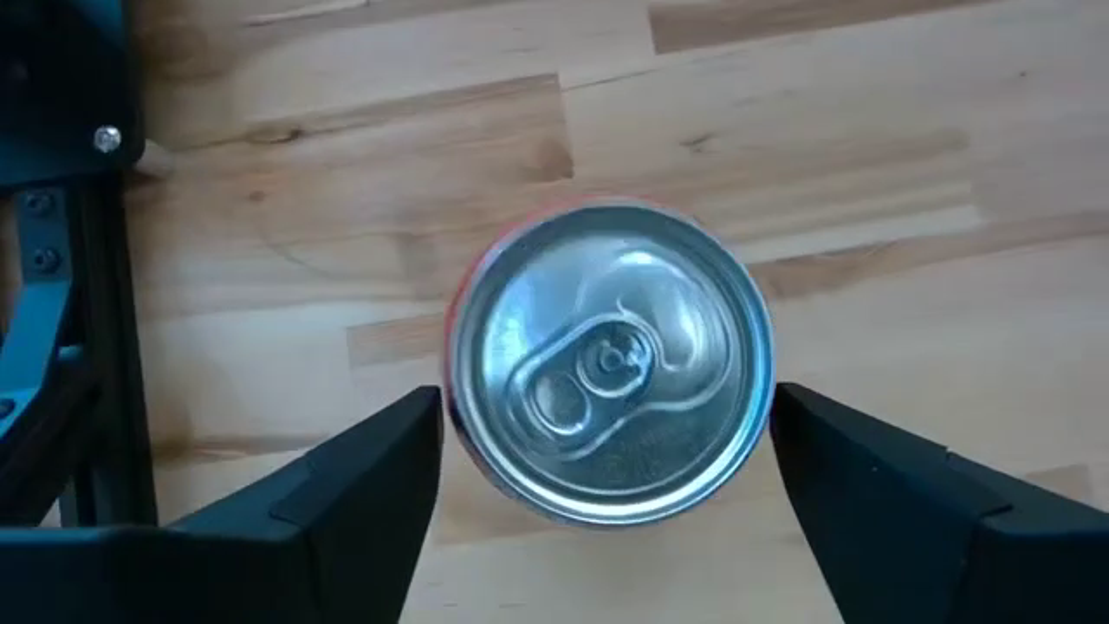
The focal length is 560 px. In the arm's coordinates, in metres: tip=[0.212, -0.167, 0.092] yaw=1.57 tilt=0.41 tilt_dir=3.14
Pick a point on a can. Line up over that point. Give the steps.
Can: pixel (610, 361)
Spot straight below the gripper: (610, 414)
Error right in the image ≈ -0.001 m
Error up in the image ≈ 0.010 m
Image right, in the arm's axes = (cos(yaw), sin(yaw)) = (cos(1.57), sin(1.57)) = (0.001, 1.000)
Image up, in the arm's axes = (-sin(yaw), cos(yaw)) = (-1.000, 0.001)
Move = error right × image right + error up × image up = -0.001 × (0.001, 1.000) + 0.010 × (-1.000, 0.001) = (-0.010, -0.001) m
Target = tip + move = (0.212, -0.167) + (-0.010, -0.001) = (0.202, -0.168) m
Length of the move = √((-0.010)² + (-0.001)²) = 0.010 m
Lined up already (within 0.02 m)? 0.010 < 0.02, so yes
